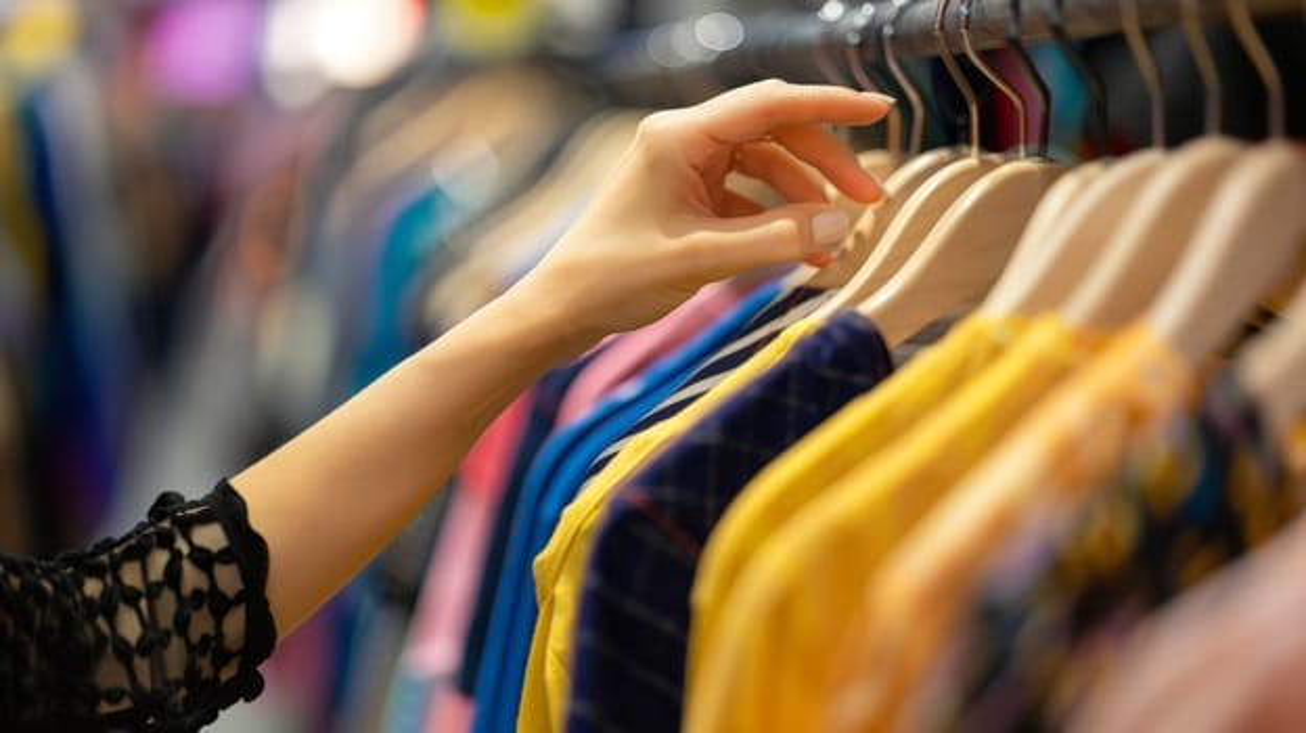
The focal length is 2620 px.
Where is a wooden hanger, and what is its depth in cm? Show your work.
Location: (1235, 250)
Edge pixels: (1177, 348), (1294, 145)
Apparent size = sqrt((1294 - 1177)^2 + (348 - 145)^2) = 234 px
True size ≈ 13.0 cm
Distance from the camera = focal length * true size / apparent size = 2620 * 13.0 / 234 = 145.6 cm
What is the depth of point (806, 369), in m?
1.588
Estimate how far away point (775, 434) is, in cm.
158.9
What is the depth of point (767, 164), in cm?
182.0
